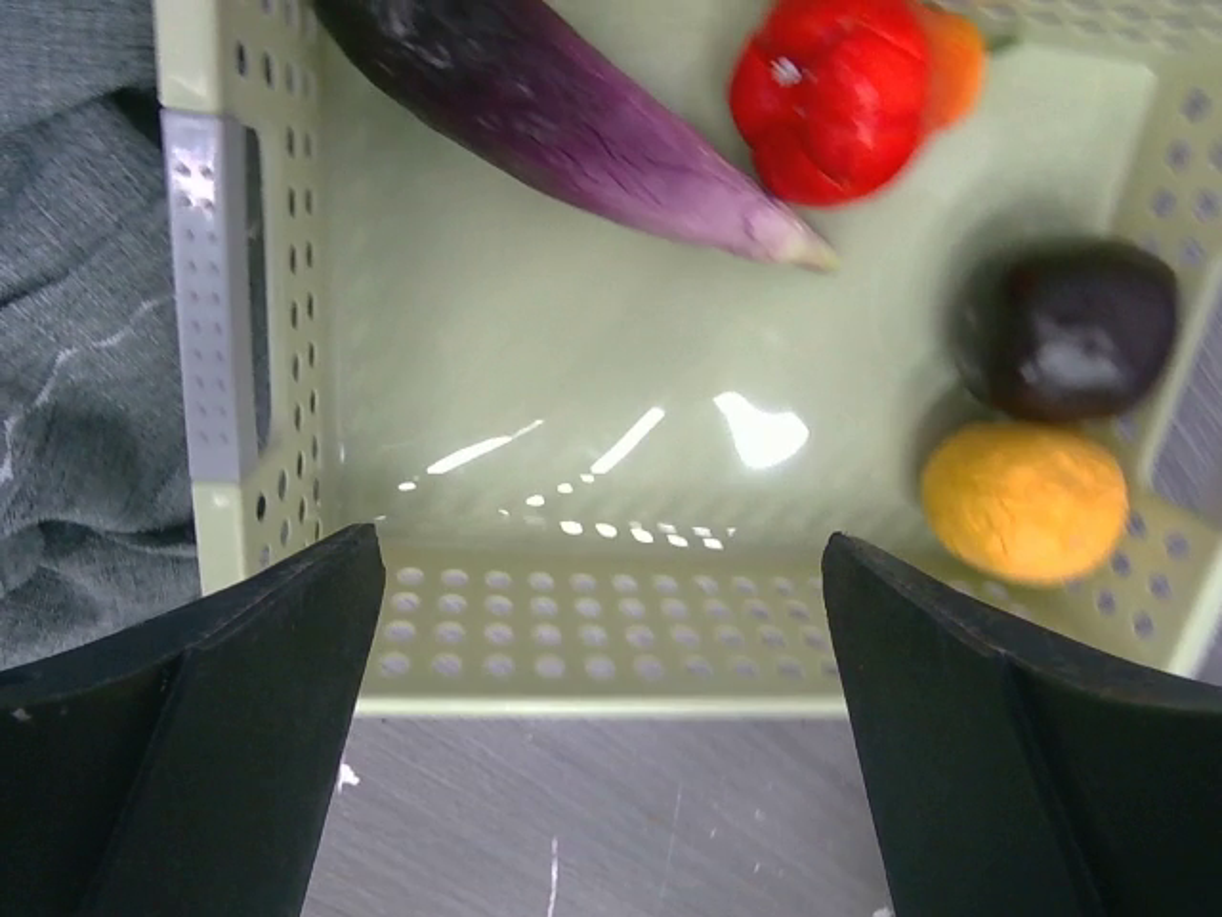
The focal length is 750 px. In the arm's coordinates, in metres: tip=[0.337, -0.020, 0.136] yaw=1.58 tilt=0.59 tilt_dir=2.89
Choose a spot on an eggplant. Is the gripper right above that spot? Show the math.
Eggplant: pixel (499, 75)
Going straight down, the gripper lands at: (545, 403)
Error right in the picture ≈ -0.014 m
Error up in the picture ≈ 0.096 m
Picture right, in the arm's axes = (cos(yaw), sin(yaw)) = (cos(1.58), sin(1.58)) = (-0.009, 1.000)
Picture up, in the arm's axes = (-sin(yaw), cos(yaw)) = (-1.000, -0.009)
Move = error right · picture right + error up · picture up = -0.014 · (-0.009, 1.000) + 0.096 · (-1.000, -0.009) = (-0.096, -0.015) m
Goal = tip + move = (0.337, -0.020) + (-0.096, -0.015) = (0.241, -0.035) m
Distance to move = √((-0.096)² + (-0.015)²) = 0.097 m
Lined up (within 0.02 m)? 0.097 ≥ 0.02, so no
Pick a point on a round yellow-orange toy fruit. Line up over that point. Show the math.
Round yellow-orange toy fruit: pixel (1024, 501)
Going straight down, the gripper lands at: (545, 403)
Error right in the picture ≈ 0.149 m
Error up in the picture ≈ -0.022 m
Picture right, in the arm's axes = (cos(yaw), sin(yaw)) = (cos(1.58), sin(1.58)) = (-0.009, 1.000)
Picture up, in the arm's axes = (-sin(yaw), cos(yaw)) = (-1.000, -0.009)
Move = error right · picture right + error up · picture up = 0.149 · (-0.009, 1.000) + (-0.022) · (-1.000, -0.009) = (0.021, 0.149) m
Goal = tip + move = (0.337, -0.020) + (0.021, 0.149) = (0.358, 0.129) m
Distance to move = √(0.021² + 0.149²) = 0.150 m
Already lined up (within 0.02 m)? 0.150 ≥ 0.02, so no
